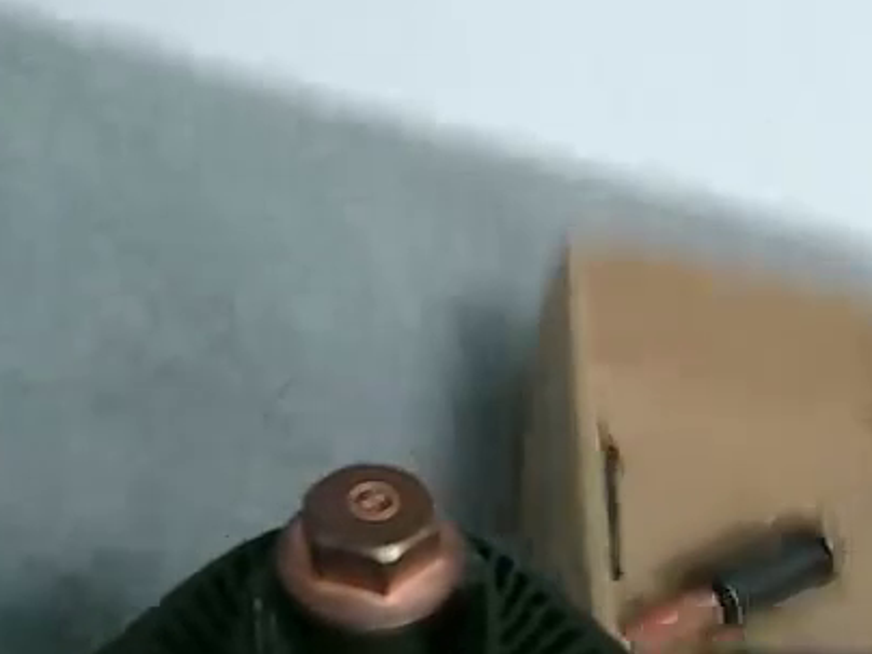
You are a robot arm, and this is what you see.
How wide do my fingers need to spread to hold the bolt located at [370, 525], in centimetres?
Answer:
1.6
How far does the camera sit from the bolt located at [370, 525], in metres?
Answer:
0.111
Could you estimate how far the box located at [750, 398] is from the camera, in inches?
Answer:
12.8
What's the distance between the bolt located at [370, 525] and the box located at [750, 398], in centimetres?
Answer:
24.3
